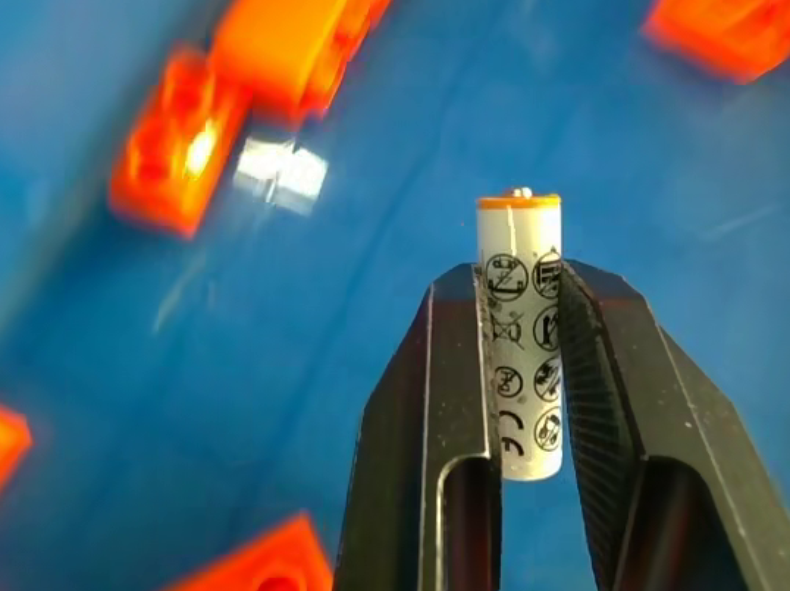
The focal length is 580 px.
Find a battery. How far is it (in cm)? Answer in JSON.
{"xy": [517, 323], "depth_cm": 9.6}
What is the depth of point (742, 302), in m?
0.14
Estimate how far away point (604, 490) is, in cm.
6.8
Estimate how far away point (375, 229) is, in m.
0.13
